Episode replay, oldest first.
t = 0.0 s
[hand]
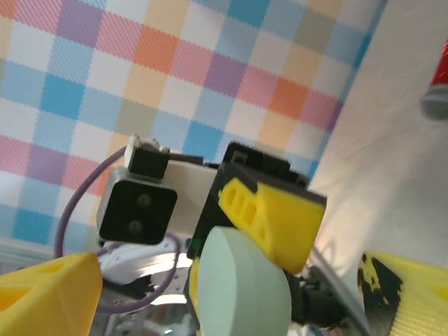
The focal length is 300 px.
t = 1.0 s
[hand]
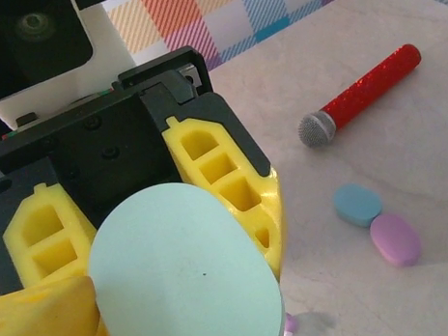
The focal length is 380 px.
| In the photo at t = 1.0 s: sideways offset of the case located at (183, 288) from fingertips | Left by 2.4 cm |
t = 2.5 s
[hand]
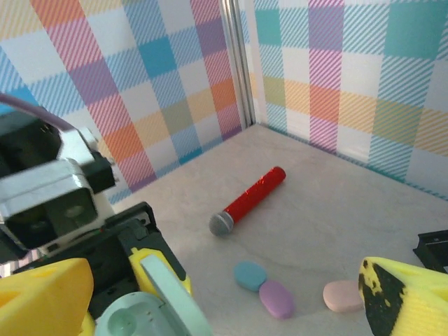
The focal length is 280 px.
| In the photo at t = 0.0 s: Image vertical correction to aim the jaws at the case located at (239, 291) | Down |
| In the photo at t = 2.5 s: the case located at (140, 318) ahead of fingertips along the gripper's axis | 3.0 cm |
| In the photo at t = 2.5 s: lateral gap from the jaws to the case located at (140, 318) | Left by 4.5 cm |
